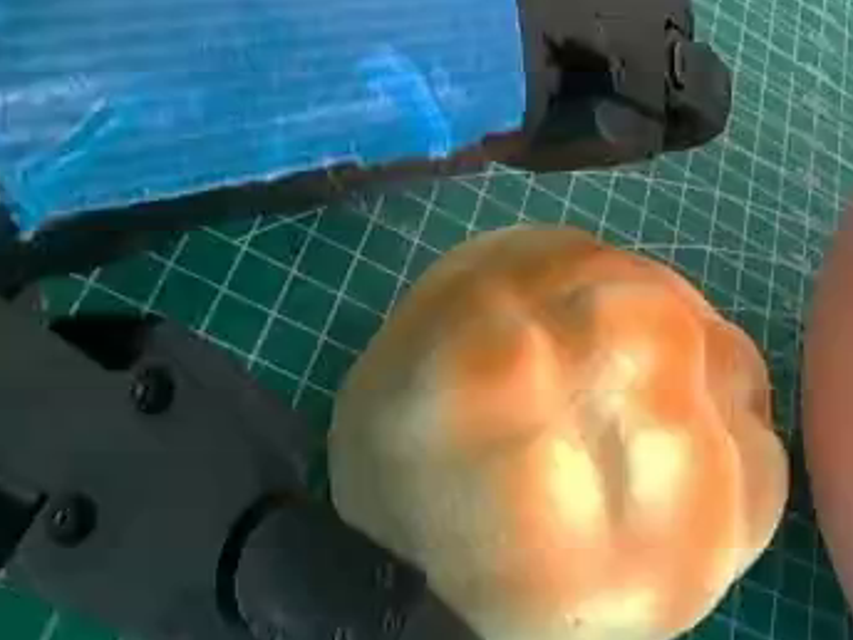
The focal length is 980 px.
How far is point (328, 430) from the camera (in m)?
0.17
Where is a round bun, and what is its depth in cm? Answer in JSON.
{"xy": [554, 435], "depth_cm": 13.5}
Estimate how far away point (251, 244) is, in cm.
17.4
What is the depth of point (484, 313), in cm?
14.3
